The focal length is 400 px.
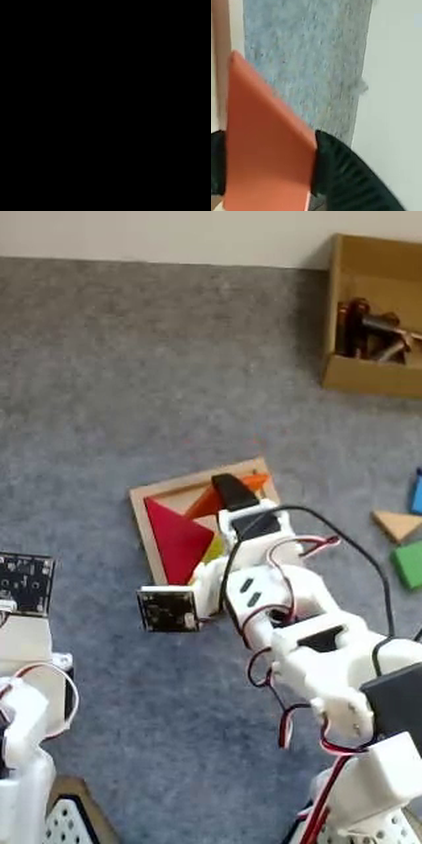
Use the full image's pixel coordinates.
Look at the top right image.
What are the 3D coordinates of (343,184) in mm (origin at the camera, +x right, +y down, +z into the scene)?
(6, 19, 101)

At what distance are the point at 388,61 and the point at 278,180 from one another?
0.298 m

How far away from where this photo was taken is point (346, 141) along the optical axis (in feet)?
1.284

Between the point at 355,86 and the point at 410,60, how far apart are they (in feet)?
0.191

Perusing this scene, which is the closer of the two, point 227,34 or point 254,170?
point 254,170

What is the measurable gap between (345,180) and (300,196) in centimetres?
2.2

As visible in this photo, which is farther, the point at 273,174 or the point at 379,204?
the point at 273,174

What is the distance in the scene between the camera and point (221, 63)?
15.5 centimetres

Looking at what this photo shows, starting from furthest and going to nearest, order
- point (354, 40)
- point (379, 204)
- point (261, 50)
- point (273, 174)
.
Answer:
point (354, 40), point (261, 50), point (273, 174), point (379, 204)

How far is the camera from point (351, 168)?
106 millimetres

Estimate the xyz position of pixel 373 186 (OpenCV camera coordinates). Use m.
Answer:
(0.014, 0.019, 0.101)

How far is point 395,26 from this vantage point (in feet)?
1.286

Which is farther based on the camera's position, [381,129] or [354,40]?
[381,129]

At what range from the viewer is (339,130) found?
14.20 inches

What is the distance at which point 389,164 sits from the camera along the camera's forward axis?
40.2 centimetres

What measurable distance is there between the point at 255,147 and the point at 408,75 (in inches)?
11.85

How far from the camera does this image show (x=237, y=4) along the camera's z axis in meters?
0.148

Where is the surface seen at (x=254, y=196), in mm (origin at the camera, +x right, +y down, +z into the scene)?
(-19, 27, 121)

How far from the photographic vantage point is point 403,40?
39.1 cm

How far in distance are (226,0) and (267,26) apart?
0.175 ft

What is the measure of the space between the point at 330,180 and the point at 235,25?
0.250ft

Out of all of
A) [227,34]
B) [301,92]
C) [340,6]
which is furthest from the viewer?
[340,6]

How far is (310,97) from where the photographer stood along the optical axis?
0.914 feet
